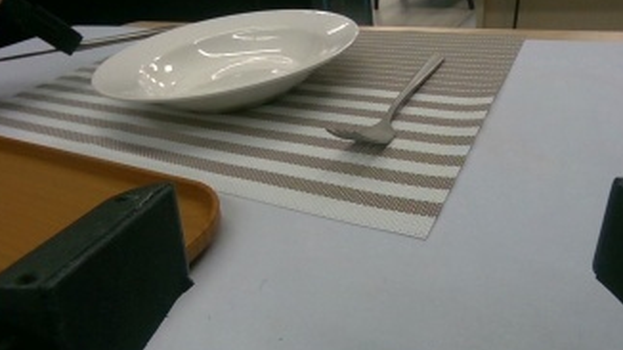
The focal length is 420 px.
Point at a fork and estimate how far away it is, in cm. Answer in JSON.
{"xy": [379, 132], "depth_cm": 26.7}
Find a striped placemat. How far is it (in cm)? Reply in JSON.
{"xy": [260, 152], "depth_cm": 26.9}
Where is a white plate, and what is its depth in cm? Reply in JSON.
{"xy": [216, 65], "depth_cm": 39.3}
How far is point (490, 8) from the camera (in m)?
1.37
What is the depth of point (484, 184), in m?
0.22
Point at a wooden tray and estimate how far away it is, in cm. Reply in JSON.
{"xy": [31, 186], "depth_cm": 25.7}
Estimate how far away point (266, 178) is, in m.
0.24
